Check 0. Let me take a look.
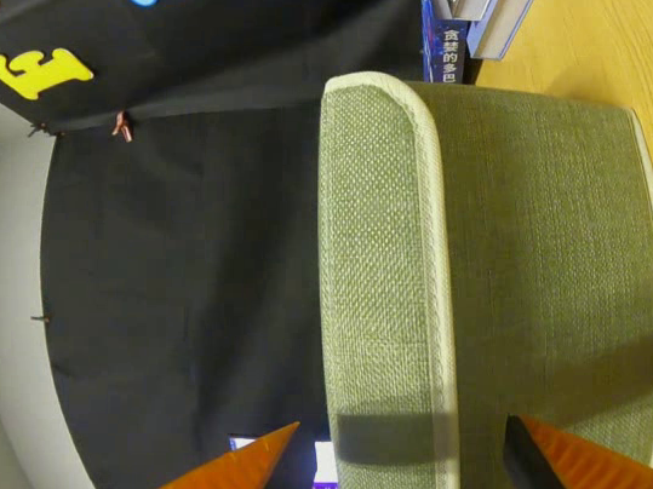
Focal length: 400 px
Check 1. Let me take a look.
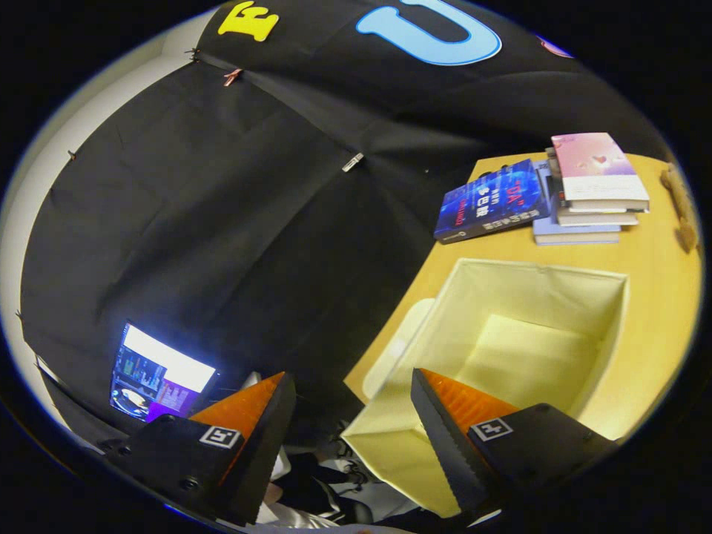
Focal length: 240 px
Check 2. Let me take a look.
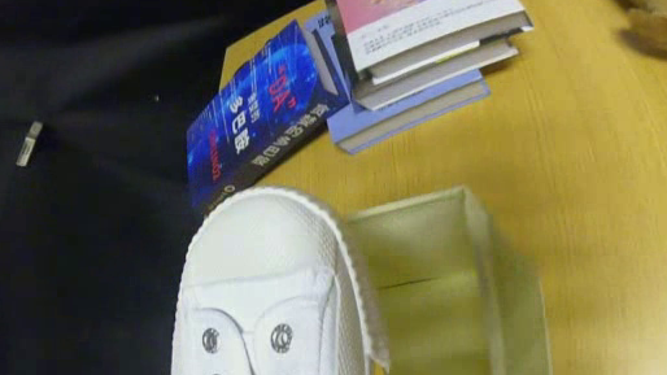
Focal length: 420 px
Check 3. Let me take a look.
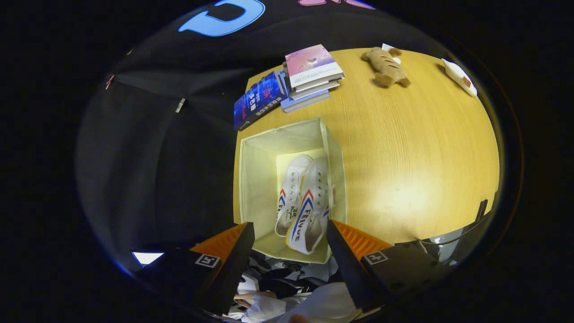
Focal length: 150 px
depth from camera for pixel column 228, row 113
36.4 inches.

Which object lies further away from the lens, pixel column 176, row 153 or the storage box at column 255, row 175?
Pixel column 176, row 153.

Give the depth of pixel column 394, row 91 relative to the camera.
12.1 inches.

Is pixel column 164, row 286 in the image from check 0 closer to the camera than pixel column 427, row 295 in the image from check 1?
Nope.

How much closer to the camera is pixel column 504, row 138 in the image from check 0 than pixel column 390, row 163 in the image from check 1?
27.8 inches.

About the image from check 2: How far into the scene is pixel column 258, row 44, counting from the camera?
26.7 inches.

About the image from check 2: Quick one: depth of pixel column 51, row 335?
25.9 inches.

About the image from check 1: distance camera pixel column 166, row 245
25.6 inches.

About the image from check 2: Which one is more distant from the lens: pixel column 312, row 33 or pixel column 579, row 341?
Pixel column 312, row 33.

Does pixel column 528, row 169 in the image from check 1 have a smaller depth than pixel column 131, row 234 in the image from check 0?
Yep.

